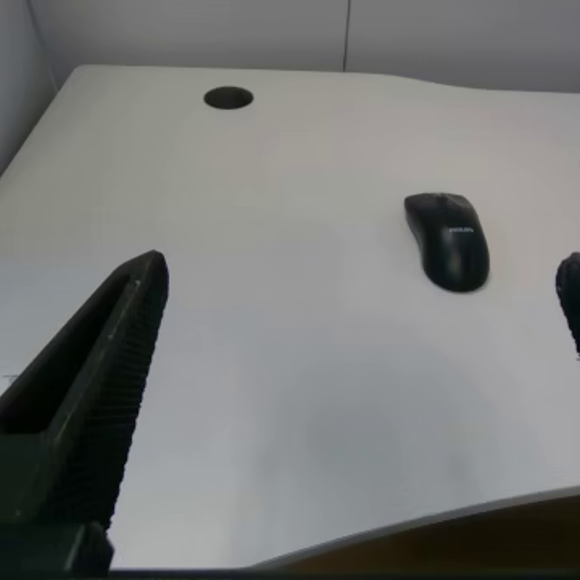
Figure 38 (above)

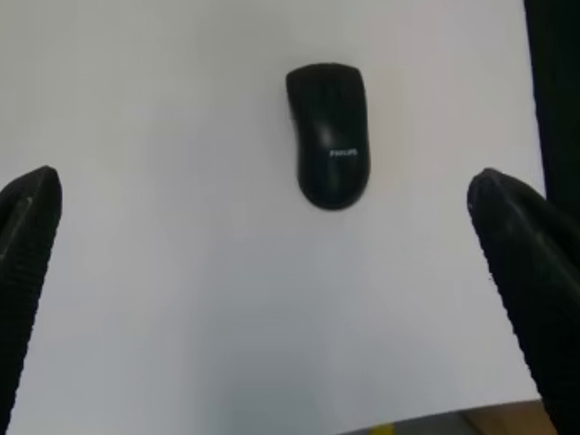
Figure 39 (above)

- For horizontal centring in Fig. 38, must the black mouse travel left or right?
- left
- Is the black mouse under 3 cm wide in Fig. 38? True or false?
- false
